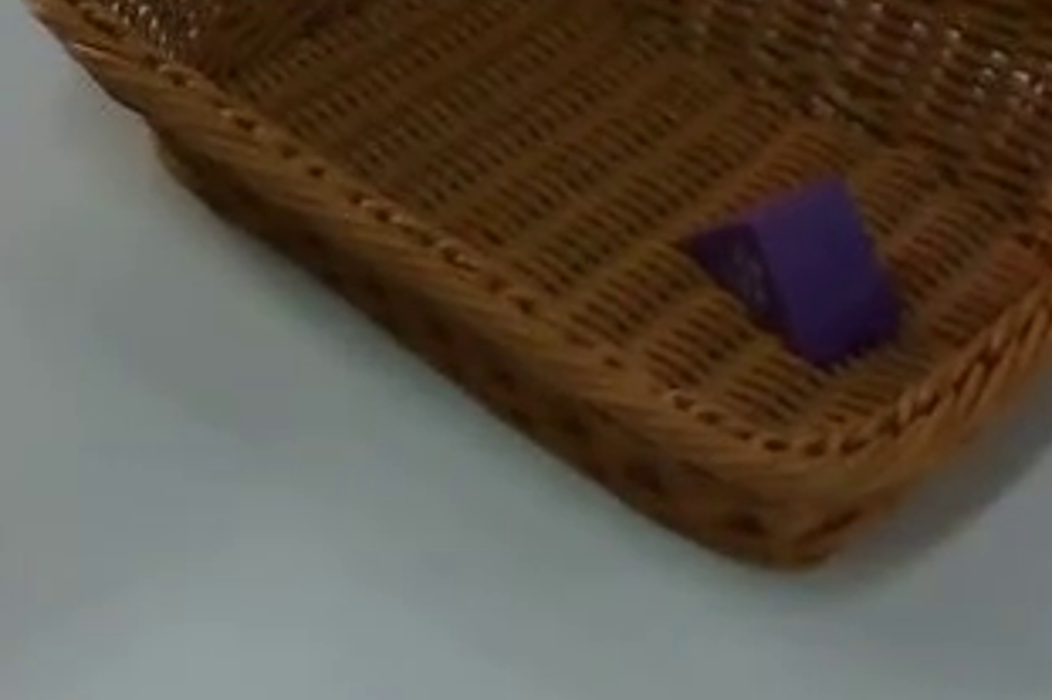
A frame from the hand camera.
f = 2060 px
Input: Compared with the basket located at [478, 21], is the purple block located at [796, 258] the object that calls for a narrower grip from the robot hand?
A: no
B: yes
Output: B
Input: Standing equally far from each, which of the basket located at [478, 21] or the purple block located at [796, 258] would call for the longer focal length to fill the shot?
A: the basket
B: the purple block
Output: B
